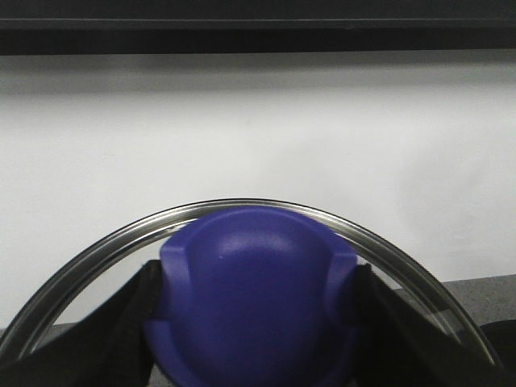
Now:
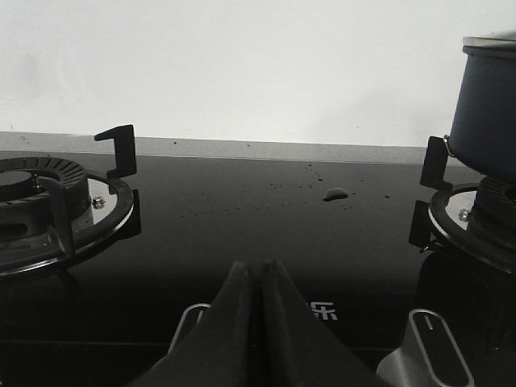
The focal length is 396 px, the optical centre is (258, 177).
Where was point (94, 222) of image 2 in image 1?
out of view
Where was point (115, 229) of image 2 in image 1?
out of view
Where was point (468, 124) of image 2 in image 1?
out of view
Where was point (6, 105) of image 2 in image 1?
out of view
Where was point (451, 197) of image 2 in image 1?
out of view
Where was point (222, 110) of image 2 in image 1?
hidden
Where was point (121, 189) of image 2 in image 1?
out of view
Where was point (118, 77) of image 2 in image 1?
out of view
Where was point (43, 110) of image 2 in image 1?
out of view
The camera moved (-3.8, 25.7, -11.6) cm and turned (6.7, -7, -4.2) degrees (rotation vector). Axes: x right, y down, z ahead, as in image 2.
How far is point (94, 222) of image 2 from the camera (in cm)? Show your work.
In image 1: out of view, so can't triangulate
Depth by eye ≈ 32.8 cm
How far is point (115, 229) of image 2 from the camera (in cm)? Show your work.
In image 1: out of view, so can't triangulate
Depth by eye ≈ 32.6 cm
